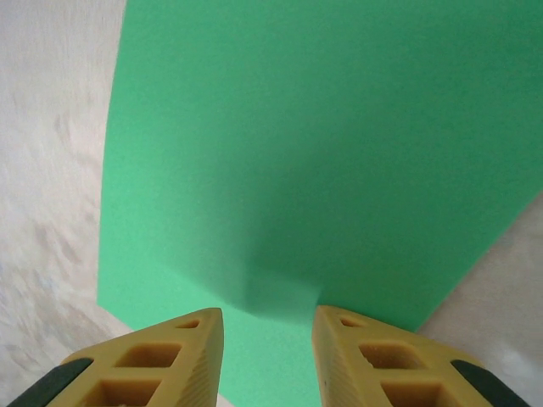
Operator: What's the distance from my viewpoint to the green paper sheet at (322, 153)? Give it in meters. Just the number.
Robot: 0.077
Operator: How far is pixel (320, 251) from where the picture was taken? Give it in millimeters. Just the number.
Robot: 85
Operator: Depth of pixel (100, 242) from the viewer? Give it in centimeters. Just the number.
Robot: 12.9
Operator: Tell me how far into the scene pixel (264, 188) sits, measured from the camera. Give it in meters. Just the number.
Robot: 0.087
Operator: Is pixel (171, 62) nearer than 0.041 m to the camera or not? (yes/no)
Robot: no
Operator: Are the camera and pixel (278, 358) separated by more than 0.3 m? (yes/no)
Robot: no
